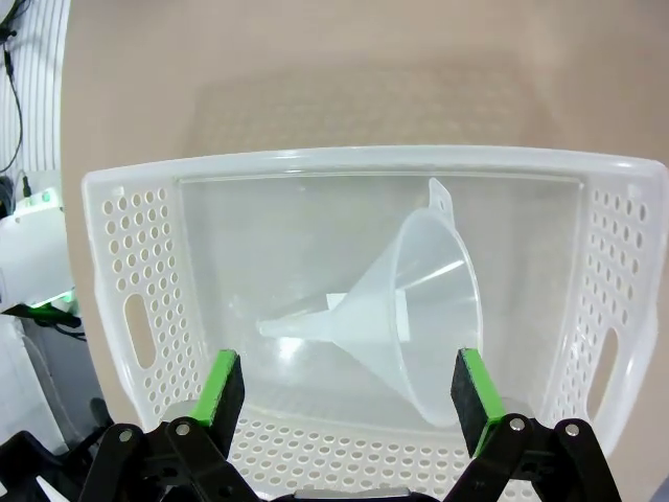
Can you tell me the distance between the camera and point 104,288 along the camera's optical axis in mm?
197

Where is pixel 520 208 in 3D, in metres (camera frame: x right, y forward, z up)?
(0.104, 0.198, 0.027)

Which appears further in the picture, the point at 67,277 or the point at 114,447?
the point at 67,277

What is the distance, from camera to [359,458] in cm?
24.1

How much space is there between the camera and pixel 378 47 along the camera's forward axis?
0.193 m

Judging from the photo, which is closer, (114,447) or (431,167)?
(114,447)

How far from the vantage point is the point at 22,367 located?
1.780 meters

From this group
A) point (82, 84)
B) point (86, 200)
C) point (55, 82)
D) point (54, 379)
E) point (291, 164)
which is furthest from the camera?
point (54, 379)

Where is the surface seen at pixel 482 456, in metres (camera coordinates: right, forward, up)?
(0.037, 0.083, -0.052)

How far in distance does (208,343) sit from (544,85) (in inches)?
11.61

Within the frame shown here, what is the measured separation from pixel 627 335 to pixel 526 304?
0.264ft

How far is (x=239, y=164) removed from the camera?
0.513 feet

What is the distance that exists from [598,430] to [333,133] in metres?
0.224

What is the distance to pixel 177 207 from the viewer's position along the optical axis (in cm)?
25.4

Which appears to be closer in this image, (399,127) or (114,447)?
(114,447)

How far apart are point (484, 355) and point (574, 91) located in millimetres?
172

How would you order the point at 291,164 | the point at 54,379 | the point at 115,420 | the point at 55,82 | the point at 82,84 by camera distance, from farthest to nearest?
the point at 54,379, the point at 55,82, the point at 115,420, the point at 82,84, the point at 291,164

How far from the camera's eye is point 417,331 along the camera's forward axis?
0.757 feet

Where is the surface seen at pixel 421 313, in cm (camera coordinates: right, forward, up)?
(5.2, 22.9, -3.5)

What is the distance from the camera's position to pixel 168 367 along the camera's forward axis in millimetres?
250

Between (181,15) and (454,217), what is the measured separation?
0.759 feet

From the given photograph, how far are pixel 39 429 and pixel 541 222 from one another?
3.052 metres

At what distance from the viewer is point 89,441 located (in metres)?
1.766
